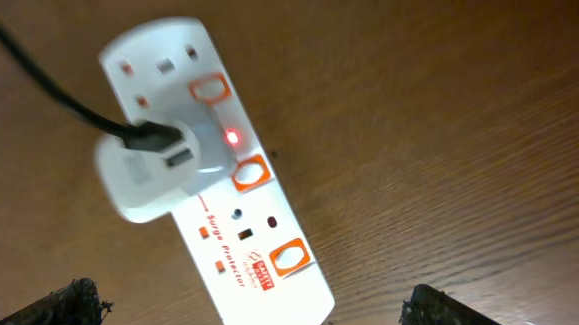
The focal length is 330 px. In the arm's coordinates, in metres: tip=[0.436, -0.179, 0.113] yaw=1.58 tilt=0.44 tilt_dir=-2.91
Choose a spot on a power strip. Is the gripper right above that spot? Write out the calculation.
Power strip: at (242, 233)
Spot straight below the gripper: (273, 240)
Error right in the picture ≈ -0.017 m
Error up in the picture ≈ 0.003 m
Picture right, in the arm's axes = (cos(yaw), sin(yaw)) = (cos(1.58), sin(1.58)) = (-0.009, 1.000)
Picture up, in the arm's axes = (-sin(yaw), cos(yaw)) = (-1.000, -0.009)
Move = error right × picture right + error up × picture up = -0.017 × (-0.009, 1.000) + 0.003 × (-1.000, -0.009) = (-0.003, -0.017) m
Goal = tip + move = (0.436, -0.179) + (-0.003, -0.017) = (0.433, -0.196) m
Distance to move = √((-0.003)² + (-0.017)²) = 0.017 m
Lined up (within 0.02 m)? 0.017 < 0.02, so yes
